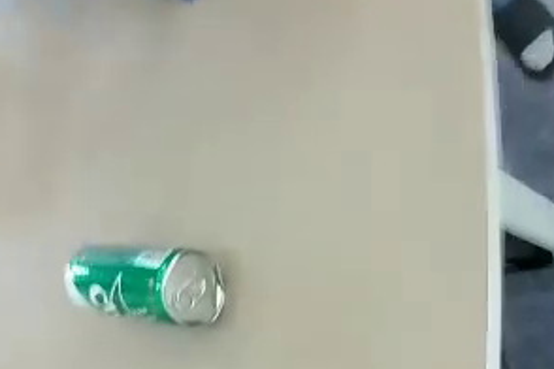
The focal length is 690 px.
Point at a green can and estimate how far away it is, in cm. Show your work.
Location: (146, 287)
Edges: (144, 318), (146, 248)
Size in pixels = √((146 − 144)² + (318 − 248)²) = 70 px
Physical size ≈ 4.4 cm
Distance from the camera = focal length × physical size / size in pixels = 690 × 4.4 / 70 = 43.4 cm
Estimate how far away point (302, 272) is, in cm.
37.6
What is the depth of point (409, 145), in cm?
33.3
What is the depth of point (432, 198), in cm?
32.0
